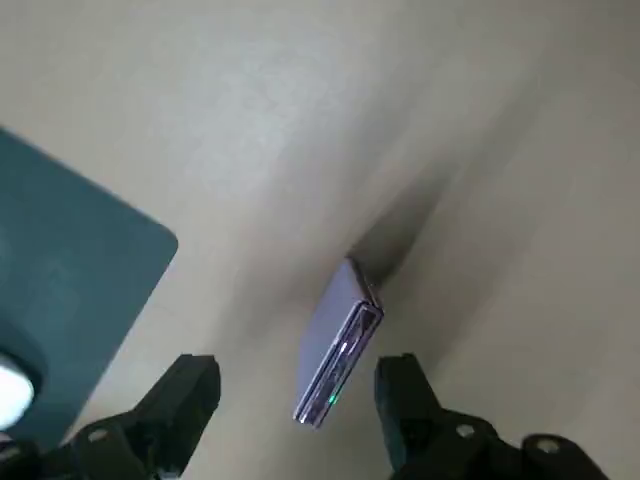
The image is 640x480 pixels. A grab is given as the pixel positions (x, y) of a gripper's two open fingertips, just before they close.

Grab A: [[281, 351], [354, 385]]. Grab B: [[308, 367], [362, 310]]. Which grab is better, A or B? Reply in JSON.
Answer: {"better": "A", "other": "too_narrow"}

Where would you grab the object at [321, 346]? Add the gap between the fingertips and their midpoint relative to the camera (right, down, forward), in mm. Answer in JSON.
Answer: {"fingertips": [[282, 318], [384, 360]], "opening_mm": 64, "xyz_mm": [6, 54, 218]}

